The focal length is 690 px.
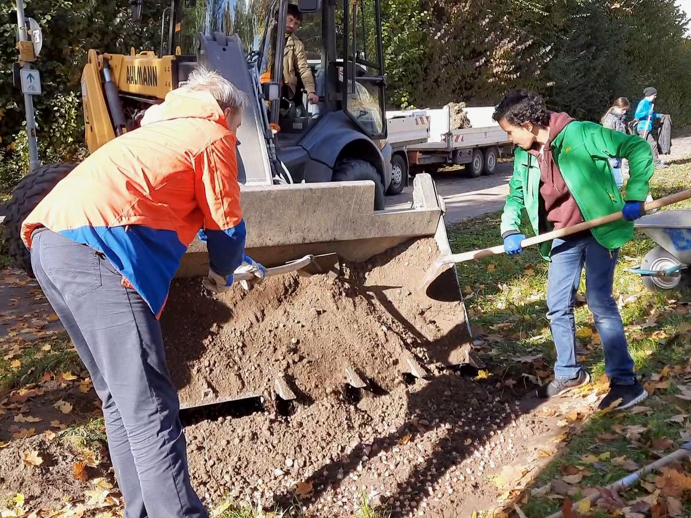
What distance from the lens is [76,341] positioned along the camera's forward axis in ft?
8.59

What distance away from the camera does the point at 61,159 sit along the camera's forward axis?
14673 mm

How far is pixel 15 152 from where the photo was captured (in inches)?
566

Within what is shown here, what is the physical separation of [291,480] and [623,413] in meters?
1.78

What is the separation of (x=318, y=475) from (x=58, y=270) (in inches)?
65.1

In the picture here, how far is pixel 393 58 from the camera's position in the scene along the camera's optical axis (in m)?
18.9

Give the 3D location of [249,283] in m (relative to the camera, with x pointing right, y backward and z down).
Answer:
(-0.56, -4.00, 0.14)

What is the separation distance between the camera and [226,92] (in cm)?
255

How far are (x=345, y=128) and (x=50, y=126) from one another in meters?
10.1

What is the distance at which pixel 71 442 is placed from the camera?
3.62 meters

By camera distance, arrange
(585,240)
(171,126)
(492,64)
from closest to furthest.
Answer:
(171,126)
(585,240)
(492,64)

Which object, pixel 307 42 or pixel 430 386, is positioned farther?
pixel 307 42

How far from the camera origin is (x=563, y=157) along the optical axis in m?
3.62

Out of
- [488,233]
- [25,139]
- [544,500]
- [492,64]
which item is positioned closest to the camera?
[544,500]

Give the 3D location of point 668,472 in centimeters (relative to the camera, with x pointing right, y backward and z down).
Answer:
(136, -292, 90)

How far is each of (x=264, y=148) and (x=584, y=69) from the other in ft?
71.5

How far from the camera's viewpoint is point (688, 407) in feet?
11.9

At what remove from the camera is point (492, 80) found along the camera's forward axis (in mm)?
21238

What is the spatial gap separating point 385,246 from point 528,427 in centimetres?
141

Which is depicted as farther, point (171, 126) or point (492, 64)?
point (492, 64)

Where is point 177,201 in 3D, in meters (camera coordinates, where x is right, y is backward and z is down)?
(-0.59, -2.43, -0.20)

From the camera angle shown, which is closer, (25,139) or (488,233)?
(488,233)

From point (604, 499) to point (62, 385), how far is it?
3288 mm
